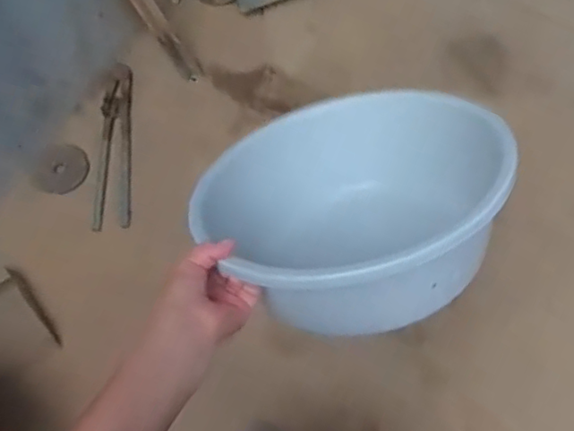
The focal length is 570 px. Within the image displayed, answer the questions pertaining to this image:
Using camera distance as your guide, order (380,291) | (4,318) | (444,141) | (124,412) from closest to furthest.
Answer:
(124,412)
(380,291)
(444,141)
(4,318)

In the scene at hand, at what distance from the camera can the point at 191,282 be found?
48.4cm

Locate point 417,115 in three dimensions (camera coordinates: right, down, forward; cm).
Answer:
(16.7, -12.7, 71.8)

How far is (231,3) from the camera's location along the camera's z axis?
181.4 cm

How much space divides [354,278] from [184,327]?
0.490 ft

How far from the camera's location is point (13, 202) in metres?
1.646

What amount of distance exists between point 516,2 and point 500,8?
0.170 ft

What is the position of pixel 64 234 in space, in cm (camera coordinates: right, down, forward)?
(-62.7, 5.5, 170.8)

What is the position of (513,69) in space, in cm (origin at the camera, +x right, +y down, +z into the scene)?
(75.0, -48.3, 184.1)

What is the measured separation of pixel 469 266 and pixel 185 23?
157.8cm

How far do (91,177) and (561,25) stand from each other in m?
1.496

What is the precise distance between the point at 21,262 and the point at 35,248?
0.053 meters

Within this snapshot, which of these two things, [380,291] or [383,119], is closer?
[380,291]

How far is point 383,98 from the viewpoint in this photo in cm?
71.6

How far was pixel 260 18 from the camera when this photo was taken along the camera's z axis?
5.921 ft

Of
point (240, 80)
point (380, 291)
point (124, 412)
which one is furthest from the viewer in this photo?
point (240, 80)

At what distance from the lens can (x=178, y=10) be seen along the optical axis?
186.0 cm

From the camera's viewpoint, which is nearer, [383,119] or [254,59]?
[383,119]

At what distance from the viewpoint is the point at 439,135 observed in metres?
0.721

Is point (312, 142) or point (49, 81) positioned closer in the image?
point (312, 142)

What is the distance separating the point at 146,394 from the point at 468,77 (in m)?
1.487

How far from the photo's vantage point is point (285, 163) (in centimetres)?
73.2

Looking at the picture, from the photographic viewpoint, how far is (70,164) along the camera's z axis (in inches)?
65.98
